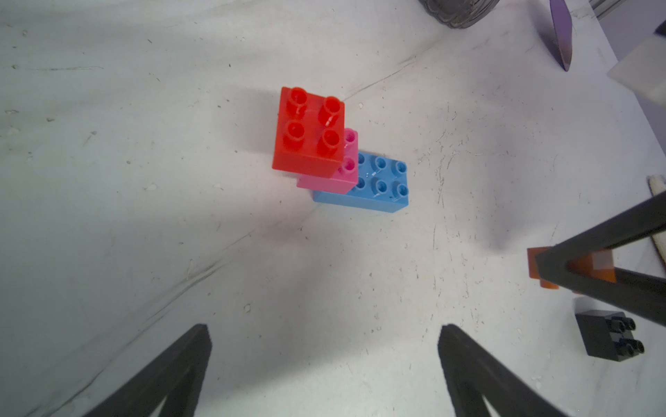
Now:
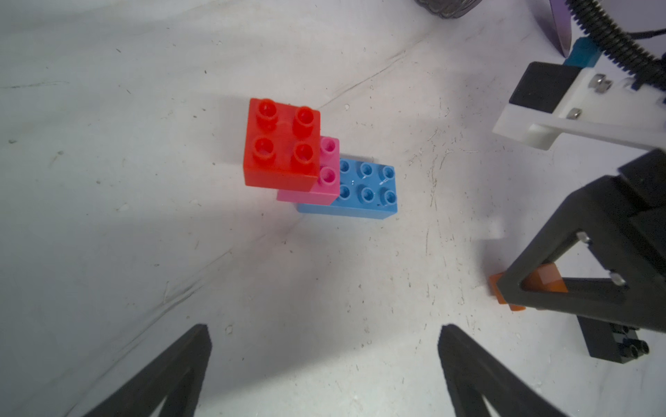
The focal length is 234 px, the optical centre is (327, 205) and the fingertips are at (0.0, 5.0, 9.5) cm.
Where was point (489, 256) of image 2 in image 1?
[492, 254]
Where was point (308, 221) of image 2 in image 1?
[323, 210]
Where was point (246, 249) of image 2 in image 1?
[265, 233]
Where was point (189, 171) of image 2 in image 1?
[213, 157]
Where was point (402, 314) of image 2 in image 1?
[410, 303]
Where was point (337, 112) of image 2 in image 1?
[351, 109]
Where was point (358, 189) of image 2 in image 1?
[373, 181]
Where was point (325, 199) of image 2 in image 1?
[343, 187]
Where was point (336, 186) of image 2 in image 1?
[355, 175]
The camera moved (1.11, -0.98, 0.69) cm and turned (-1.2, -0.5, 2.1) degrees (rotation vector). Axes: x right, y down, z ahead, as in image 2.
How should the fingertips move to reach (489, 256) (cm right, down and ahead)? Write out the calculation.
Same point in image 1: (492, 254)
Lens distortion: small
With the camera's turn undone = (492, 254) rotated by (1.2, 0.5, -2.1) degrees = (496, 243)
Parallax in y = 243 - 256 = -13 px
Pixels from centre = 243 - 205 = 38 px
Depth = (focal length * move down - pixels from centre * move ahead) / parallax = (234 * (-0.98) - 38 * 0.69) / (-13) = (-229.32 - 26.22) / (-13) = -255.54 / (-13) = 19.7 cm
Right of the camera ≈ 13.7 cm
Down from the camera ≈ 4.0 cm
Offset = (right, down, depth) - fingertips = (13.7, 4.0, 19.7) - (0.0, 5.0, 9.5) = (13.7, -1.0, 10.2) cm
Is that point where the fingertips would close? no
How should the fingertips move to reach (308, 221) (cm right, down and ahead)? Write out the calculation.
Same point in image 1: (323, 210)
Lens distortion: small
With the camera's turn undone = (323, 210) rotated by (1.2, 0.5, -2.1) degrees = (325, 205)
Parallax in x = 325 - 308 = 17 px
Pixels from centre = 325 - 327 = -2 px
Depth = (focal length * move right - pixels from centre * move ahead) / parallax = (234 * 1.11 - (-2) * 0.69) / 17 = (259.74 - (-1.38)) / 17 = 261.12 / 17 = 15.4 cm
Right of the camera = (x - centre x) * depth / focal length = (308 - 327) * 15.4 / 234 = -1.3 cm
Down from the camera = (y - centre y) * depth / focal length = (221 - 205) * 15.4 / 234 = 1.1 cm
Offset = (right, down, depth) - fingertips = (-1.3, 1.1, 15.4) - (0.0, 5.0, 9.5) = (-1.3, -3.9, 5.9) cm
Is that point where the fingertips would close? no
